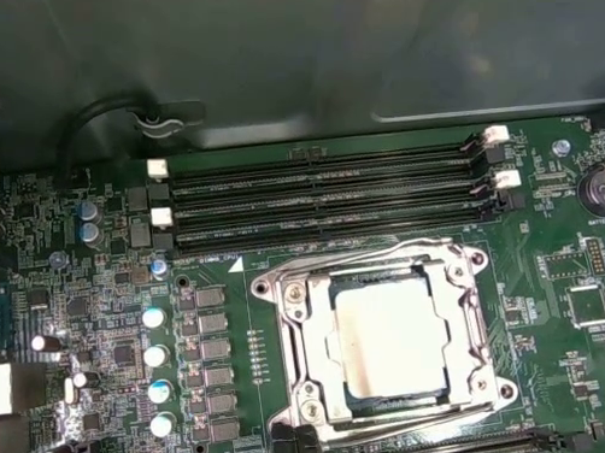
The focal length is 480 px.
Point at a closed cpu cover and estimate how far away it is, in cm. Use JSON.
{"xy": [387, 259], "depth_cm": 20.0}
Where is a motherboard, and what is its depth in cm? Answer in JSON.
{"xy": [110, 325], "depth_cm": 19.2}
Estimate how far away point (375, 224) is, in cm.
20.4
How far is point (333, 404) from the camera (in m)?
0.184
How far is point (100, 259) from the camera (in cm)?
19.7
